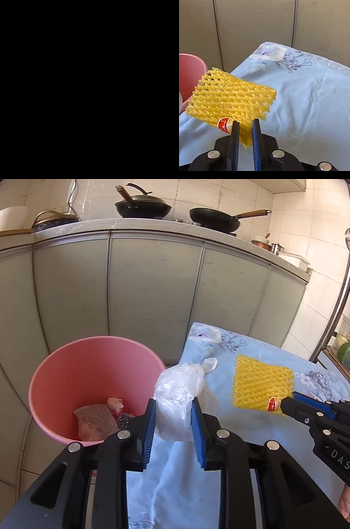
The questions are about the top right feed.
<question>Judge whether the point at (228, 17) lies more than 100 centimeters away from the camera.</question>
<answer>no</answer>
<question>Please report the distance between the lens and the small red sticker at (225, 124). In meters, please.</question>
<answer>0.126 meters</answer>
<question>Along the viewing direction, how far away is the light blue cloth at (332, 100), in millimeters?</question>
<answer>262 millimeters</answer>
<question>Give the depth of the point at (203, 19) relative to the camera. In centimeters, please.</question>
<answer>71.6 centimeters</answer>
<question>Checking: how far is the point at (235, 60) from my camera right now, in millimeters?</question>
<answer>881 millimeters</answer>
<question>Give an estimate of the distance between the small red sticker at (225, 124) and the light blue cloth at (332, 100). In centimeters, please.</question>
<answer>20.9 centimeters</answer>
